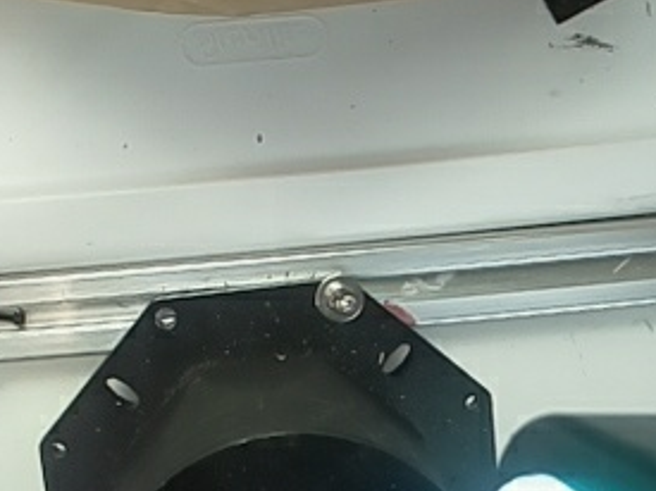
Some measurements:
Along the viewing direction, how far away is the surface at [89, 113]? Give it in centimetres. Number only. 26
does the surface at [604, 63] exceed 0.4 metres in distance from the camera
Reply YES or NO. NO
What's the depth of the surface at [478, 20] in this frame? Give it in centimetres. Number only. 29
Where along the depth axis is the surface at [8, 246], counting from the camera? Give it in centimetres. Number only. 26
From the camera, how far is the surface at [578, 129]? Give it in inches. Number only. 12
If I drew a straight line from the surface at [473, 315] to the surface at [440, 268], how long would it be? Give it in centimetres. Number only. 2
